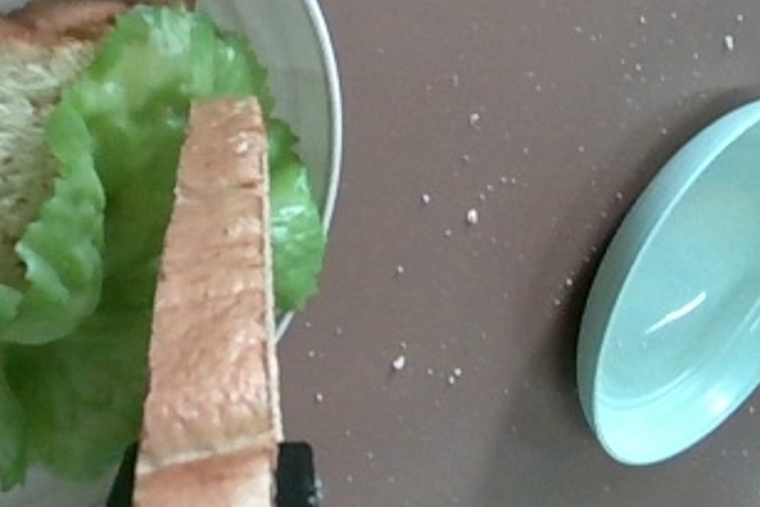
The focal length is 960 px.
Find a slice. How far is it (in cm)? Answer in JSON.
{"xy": [211, 409], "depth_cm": 13.7}
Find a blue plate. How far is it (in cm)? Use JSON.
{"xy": [711, 273], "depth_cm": 48.9}
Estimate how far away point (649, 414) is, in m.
0.488
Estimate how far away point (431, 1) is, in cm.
30.7
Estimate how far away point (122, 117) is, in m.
0.217
